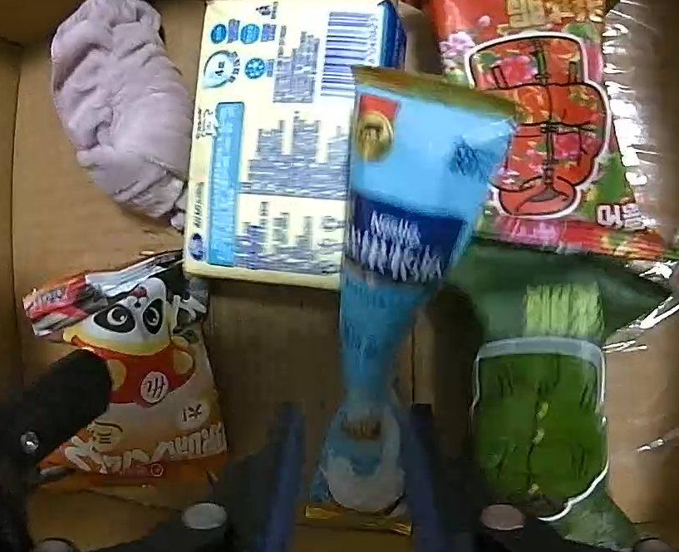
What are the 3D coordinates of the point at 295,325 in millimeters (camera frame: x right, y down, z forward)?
(-17, 19, 196)

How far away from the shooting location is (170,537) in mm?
69

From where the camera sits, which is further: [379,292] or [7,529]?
[379,292]

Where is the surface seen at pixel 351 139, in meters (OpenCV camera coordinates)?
(0.003, -0.037, 0.136)

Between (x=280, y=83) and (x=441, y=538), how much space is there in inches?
5.00

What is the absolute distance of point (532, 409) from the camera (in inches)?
5.08

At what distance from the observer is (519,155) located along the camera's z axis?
146mm

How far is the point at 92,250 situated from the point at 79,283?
43 mm

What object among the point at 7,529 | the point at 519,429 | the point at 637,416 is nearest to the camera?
the point at 7,529

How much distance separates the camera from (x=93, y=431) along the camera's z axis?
155 millimetres

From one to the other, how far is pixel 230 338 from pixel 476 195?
11.8 cm

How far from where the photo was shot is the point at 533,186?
0.146 meters

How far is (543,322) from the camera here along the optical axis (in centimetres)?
12.8

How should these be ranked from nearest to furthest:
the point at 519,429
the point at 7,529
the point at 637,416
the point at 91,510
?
1. the point at 7,529
2. the point at 519,429
3. the point at 637,416
4. the point at 91,510

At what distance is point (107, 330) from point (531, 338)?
0.131 meters

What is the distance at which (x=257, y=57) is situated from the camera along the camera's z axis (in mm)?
146

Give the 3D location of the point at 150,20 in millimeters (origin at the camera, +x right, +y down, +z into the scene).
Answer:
(-73, -99, 171)

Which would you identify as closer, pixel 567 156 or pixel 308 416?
pixel 567 156

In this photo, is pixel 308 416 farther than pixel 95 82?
Yes

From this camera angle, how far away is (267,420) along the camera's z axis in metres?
0.199

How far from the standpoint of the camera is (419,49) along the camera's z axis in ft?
0.558

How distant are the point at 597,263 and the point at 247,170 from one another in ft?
0.344

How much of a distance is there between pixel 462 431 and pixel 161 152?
0.147 m
